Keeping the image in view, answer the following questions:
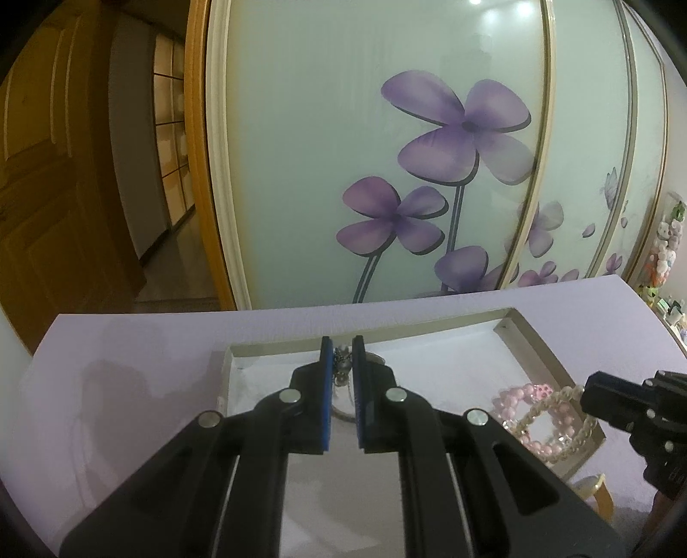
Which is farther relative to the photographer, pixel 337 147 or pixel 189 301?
pixel 189 301

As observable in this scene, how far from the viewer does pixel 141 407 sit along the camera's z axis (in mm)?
163

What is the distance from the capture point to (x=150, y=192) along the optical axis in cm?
165.5

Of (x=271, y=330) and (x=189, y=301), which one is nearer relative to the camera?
(x=271, y=330)

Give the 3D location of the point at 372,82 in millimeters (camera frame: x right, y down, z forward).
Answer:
(61, -394, 414)

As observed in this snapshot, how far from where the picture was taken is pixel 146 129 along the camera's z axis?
1.418m

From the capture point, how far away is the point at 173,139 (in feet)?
6.407

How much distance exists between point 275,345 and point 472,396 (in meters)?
0.178

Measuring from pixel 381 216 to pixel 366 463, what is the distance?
1.747 ft

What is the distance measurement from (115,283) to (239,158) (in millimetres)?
1318

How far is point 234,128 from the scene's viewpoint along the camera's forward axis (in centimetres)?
43.0

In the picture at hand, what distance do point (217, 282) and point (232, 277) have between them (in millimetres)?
43

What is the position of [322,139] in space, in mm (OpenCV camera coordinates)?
(-40, -284, 477)

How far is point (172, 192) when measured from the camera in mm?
2111

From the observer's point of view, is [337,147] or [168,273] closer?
[337,147]

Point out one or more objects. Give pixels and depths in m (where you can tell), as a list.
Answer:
- pearl bracelet [554,412]
- shallow white tray [533,348]: 0.220 m
- thin silver necklace [342,365]

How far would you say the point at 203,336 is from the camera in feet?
0.792

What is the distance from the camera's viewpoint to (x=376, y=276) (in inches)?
27.55
